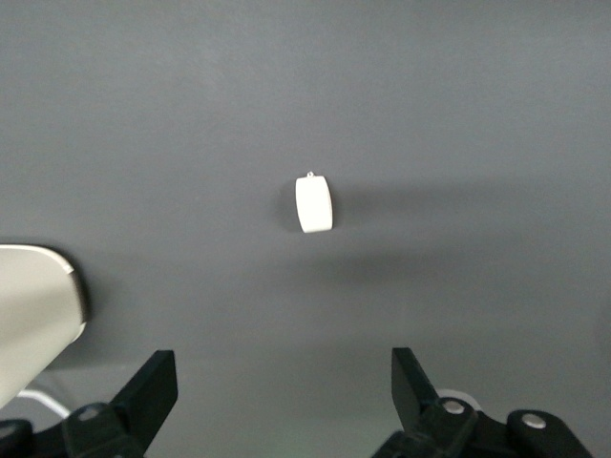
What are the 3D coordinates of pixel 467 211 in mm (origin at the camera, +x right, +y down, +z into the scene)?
(192, -26, 447)

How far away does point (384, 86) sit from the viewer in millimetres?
401

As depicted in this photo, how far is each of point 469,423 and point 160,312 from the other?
449mm

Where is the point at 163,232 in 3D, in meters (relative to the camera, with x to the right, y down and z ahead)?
(-0.175, -0.001, 0.445)

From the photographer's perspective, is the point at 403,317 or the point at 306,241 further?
the point at 403,317

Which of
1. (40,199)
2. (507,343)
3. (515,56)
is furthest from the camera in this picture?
(507,343)

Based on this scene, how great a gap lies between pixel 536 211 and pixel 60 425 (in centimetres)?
49.6

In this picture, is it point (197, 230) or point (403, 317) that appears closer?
point (197, 230)

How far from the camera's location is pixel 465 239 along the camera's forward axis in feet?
1.501

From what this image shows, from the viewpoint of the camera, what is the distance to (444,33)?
38.6 cm

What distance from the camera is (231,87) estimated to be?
1.303 feet

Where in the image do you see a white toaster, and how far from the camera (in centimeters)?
(33, 320), 37.3 centimeters

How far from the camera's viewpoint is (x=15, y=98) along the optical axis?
0.395m

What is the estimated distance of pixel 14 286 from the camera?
0.368m

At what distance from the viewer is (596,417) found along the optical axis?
549 millimetres

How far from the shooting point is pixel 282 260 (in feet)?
1.511

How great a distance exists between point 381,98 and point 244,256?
0.242 meters

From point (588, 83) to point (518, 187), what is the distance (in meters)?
0.129
